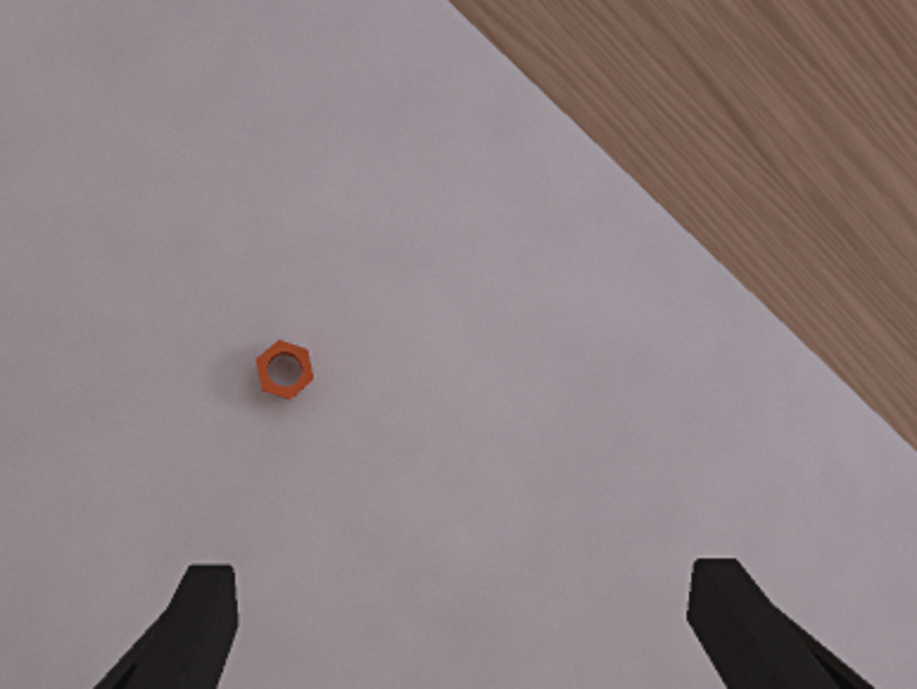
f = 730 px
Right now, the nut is 11.1 cm from the gripper tips.
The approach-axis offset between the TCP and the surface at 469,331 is 12.1 cm.
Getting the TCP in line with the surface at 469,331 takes 1.0 cm right and 1.9 cm up.
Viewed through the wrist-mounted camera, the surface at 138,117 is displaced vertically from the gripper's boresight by 8.6 cm up.
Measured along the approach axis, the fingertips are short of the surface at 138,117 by 12.9 cm.
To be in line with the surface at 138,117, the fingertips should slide 9.4 cm left.
